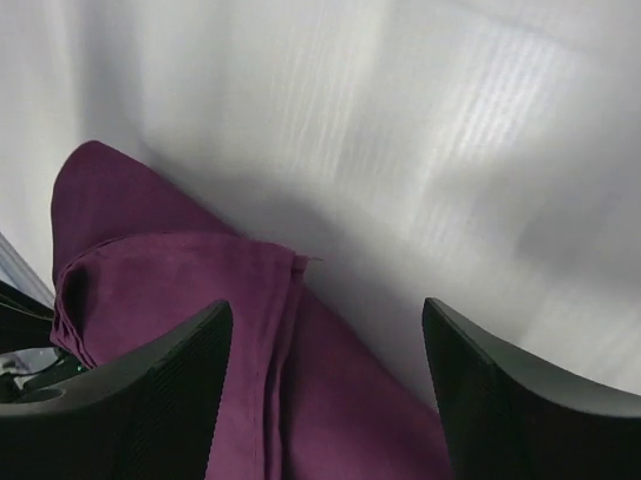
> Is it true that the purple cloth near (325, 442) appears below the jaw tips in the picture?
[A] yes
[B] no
[A] yes
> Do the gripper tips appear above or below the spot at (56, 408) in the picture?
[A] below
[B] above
[B] above
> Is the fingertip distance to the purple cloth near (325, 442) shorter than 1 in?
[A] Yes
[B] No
[B] No
